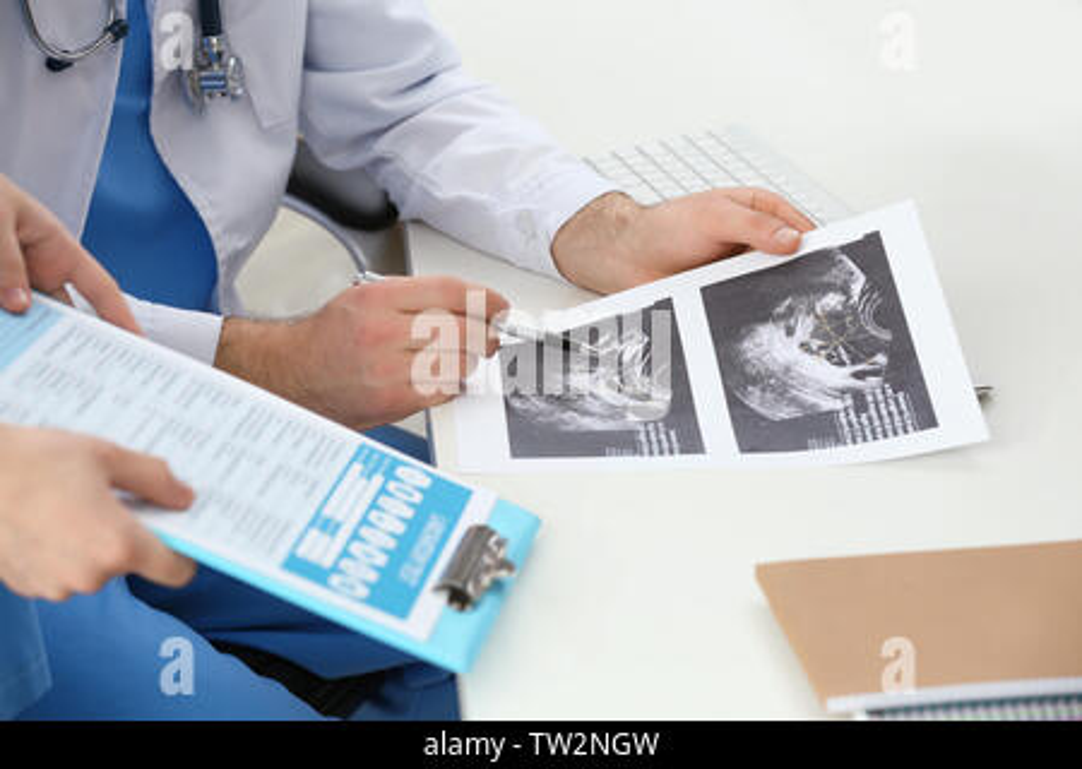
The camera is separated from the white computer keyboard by 1.079 m.
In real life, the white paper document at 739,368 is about 0.285 m long.
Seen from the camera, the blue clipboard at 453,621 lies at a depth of 0.761 m.
